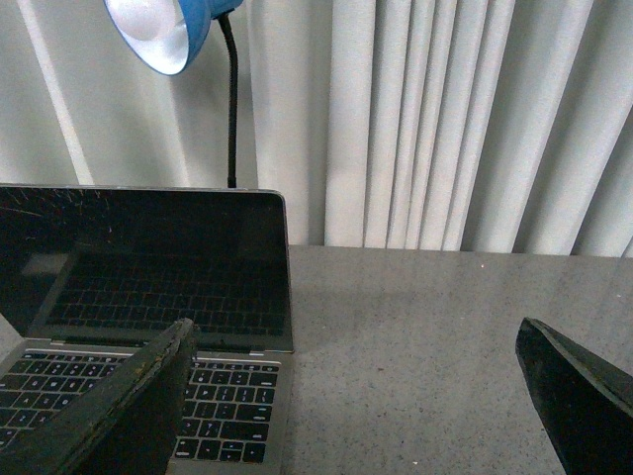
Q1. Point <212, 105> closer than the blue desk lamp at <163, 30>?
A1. no

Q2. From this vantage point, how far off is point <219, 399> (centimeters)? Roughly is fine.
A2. It's roughly 37 cm from the lens.

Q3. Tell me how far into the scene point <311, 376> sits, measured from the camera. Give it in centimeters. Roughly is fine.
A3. 41 cm, roughly.

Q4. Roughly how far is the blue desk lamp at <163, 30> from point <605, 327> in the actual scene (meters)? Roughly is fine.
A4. Best guess: 0.59 m.

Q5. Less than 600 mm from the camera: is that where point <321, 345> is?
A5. yes

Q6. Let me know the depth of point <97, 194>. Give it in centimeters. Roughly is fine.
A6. Depth: 29 cm.

